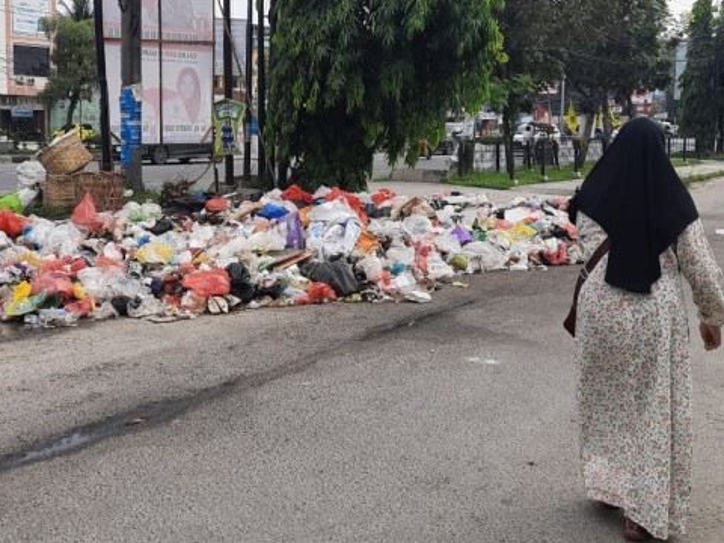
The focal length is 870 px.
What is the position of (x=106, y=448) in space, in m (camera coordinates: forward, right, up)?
(4.26, -1.26, -0.87)

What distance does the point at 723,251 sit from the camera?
12.2 m

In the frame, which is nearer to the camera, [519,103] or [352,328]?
[352,328]

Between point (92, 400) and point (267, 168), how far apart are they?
9.40m

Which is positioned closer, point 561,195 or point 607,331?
point 607,331

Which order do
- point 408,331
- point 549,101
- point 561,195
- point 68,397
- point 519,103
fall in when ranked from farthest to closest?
point 549,101 → point 519,103 → point 561,195 → point 408,331 → point 68,397

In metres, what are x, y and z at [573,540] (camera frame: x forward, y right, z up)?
(3.50, 0.82, -1.04)

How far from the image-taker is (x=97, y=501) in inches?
143

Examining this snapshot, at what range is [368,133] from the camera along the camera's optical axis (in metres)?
13.0

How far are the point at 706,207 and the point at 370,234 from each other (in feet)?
38.6

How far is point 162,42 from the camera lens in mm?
14109

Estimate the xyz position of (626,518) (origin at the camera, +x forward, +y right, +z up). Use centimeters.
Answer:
(352, 102, -95)

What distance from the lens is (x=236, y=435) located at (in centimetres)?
450

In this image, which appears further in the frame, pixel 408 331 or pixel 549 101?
pixel 549 101

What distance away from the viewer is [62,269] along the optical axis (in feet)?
26.0

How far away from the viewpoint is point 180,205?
11.7 m

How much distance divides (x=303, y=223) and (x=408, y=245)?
4.07ft

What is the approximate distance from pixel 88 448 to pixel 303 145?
30.8 feet

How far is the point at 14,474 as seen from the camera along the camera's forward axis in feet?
12.8

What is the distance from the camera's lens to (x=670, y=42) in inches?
1307

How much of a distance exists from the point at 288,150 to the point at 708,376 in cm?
844

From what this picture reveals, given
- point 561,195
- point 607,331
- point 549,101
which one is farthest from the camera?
point 549,101

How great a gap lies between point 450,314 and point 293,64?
5959mm
